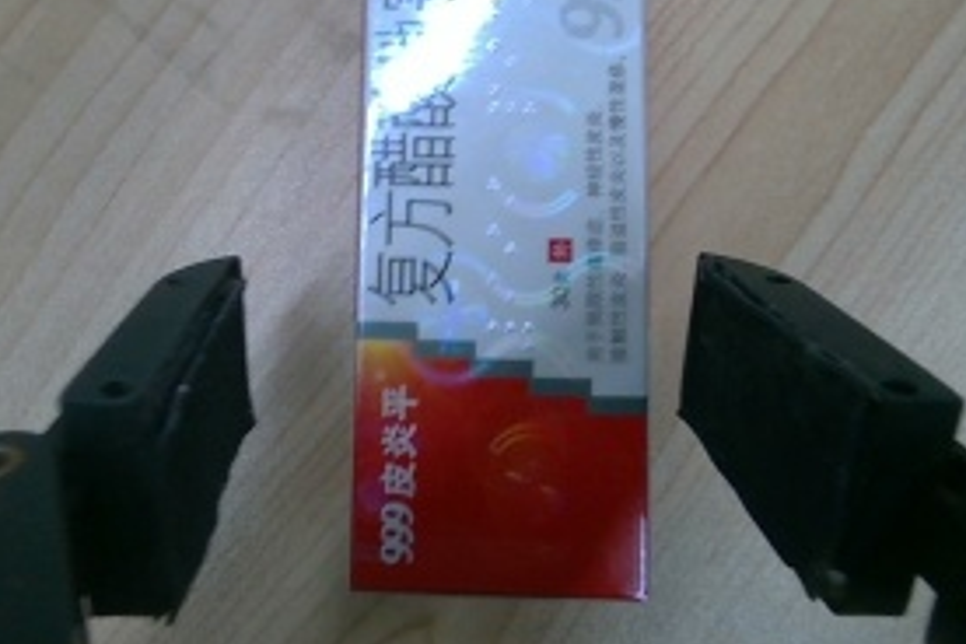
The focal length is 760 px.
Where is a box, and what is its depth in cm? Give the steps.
Pixel: (505, 236)
Opposite edges: (362, 224), (645, 224)
Size in pixels = 645 - 362 = 283 px
Actual size ≈ 3.8 cm
Depth = focal length × actual size / size in pixels = 760 × 3.8 / 283 = 10.2 cm
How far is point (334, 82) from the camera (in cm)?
12.9
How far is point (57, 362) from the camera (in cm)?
12.5
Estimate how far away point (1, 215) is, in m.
0.128
